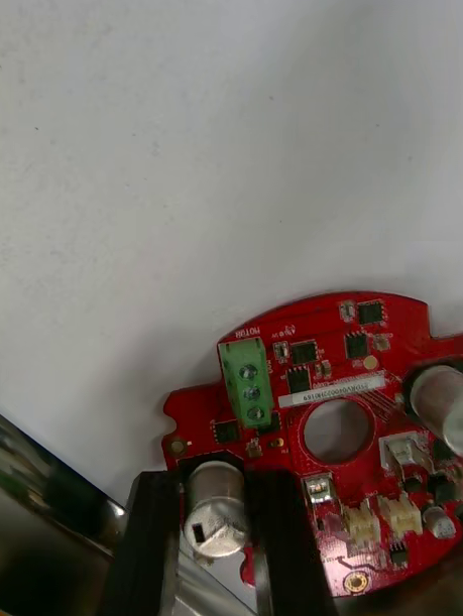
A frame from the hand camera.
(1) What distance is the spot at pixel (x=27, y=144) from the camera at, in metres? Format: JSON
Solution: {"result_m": 0.079}
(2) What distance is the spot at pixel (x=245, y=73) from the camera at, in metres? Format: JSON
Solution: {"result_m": 0.081}
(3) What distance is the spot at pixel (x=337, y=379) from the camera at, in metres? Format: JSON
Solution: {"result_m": 0.105}
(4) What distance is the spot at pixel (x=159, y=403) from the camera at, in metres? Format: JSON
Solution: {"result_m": 0.105}
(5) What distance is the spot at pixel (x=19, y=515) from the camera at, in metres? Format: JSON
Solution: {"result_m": 0.108}
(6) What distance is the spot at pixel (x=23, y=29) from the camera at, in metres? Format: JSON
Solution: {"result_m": 0.072}
